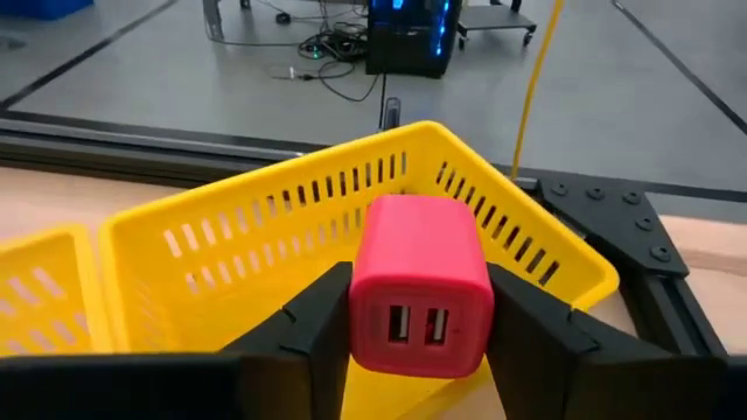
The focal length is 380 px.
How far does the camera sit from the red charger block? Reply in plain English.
0.080 meters.
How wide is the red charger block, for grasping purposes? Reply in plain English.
That'd be about 0.030 meters.
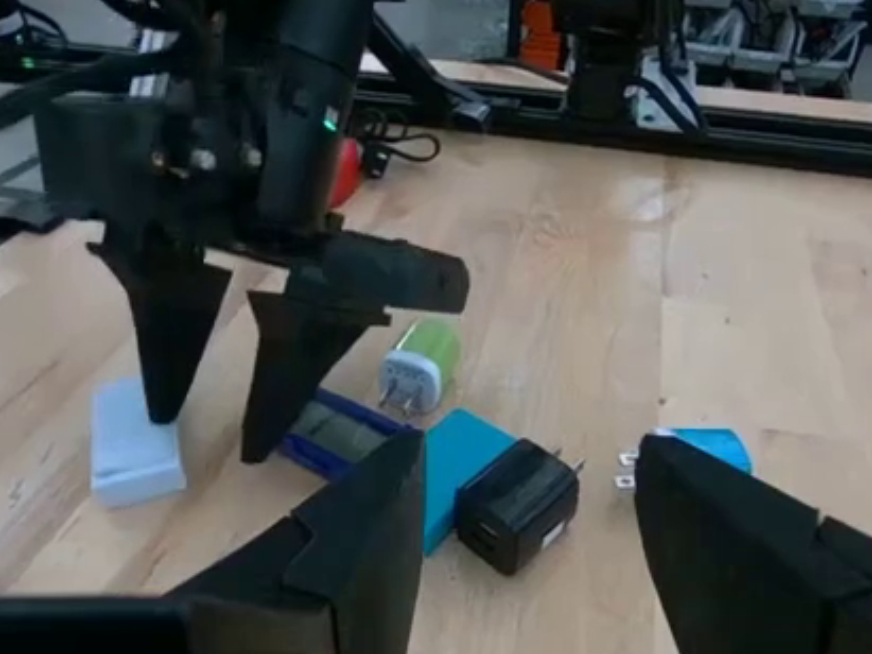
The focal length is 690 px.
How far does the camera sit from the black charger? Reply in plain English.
0.250 meters.
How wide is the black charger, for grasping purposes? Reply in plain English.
That'd be about 0.034 meters.
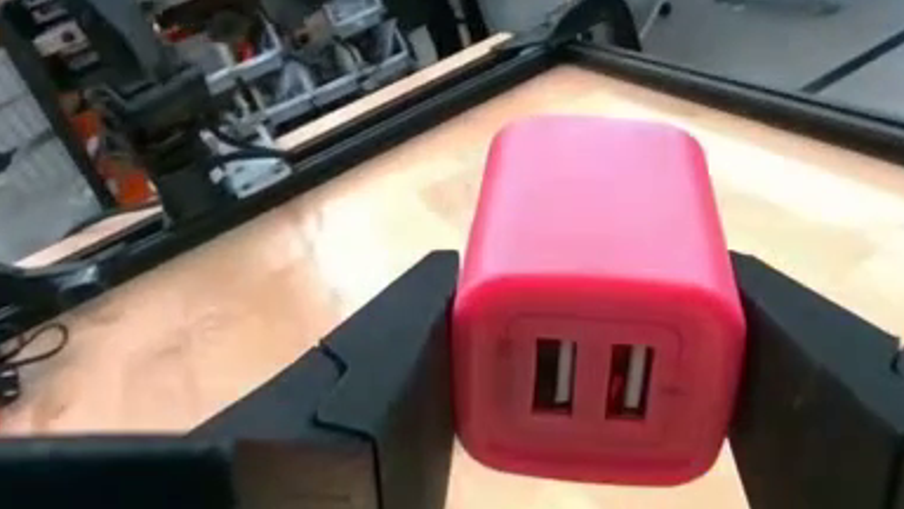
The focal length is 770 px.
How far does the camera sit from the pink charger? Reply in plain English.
0.080 meters.
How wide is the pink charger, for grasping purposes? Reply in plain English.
That'd be about 0.030 meters.
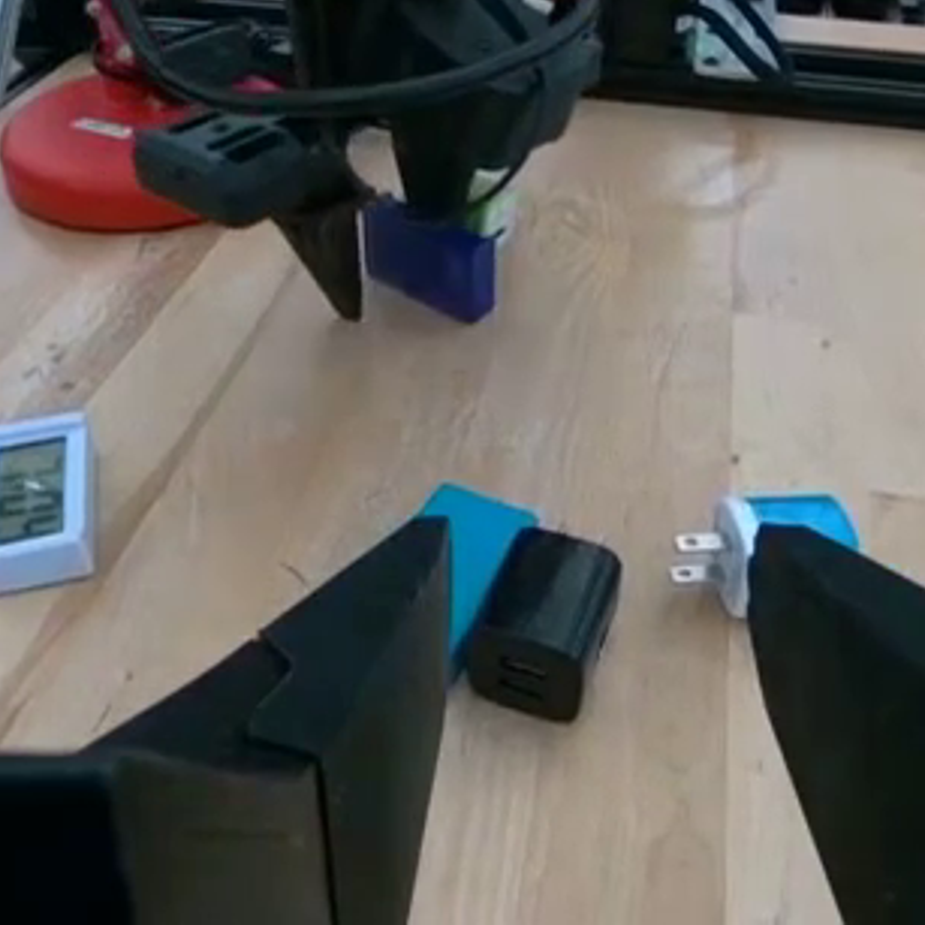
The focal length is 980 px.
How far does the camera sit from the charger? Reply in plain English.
0.252 meters.
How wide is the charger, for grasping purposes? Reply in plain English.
That'd be about 0.033 meters.
